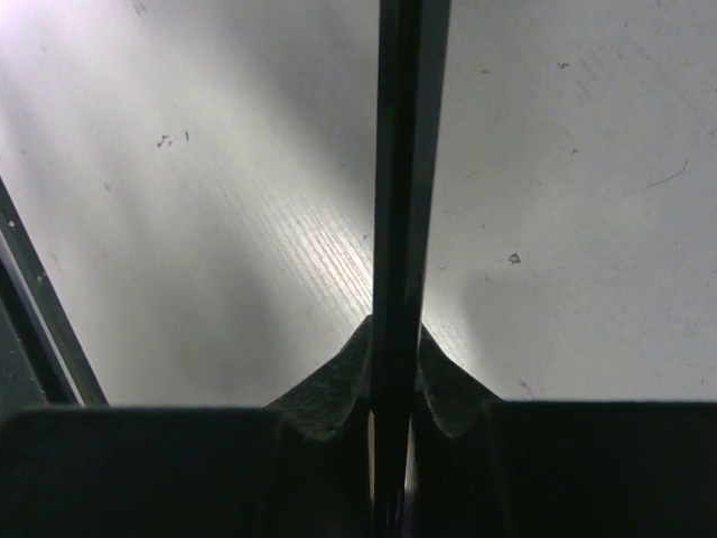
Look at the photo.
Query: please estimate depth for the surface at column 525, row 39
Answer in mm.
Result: approximately 209 mm
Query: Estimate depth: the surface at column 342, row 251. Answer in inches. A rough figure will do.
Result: approximately 9 in
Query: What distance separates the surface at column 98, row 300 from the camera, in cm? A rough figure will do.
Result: approximately 29 cm
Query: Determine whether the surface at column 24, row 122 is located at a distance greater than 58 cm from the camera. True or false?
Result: false
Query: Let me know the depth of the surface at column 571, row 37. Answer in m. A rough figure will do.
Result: approximately 0.20 m
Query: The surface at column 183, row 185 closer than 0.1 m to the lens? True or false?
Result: false
